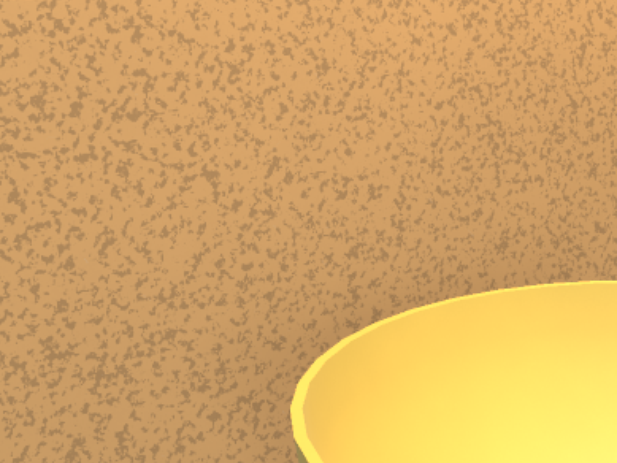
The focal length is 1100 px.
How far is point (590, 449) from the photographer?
35.5cm

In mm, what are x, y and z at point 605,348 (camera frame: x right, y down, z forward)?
(99, 39, 367)

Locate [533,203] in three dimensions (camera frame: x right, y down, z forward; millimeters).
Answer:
(79, -10, 381)

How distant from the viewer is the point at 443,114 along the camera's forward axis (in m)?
0.35

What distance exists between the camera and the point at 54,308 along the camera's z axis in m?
0.30

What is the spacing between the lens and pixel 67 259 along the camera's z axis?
29.9 cm

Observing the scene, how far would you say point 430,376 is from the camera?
0.35 meters

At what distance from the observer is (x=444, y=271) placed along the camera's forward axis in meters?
0.37

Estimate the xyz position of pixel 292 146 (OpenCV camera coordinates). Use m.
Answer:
(-0.005, -0.025, 0.328)

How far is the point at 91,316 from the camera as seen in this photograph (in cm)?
30.6

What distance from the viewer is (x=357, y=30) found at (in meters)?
0.33

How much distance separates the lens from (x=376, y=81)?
33.9 cm
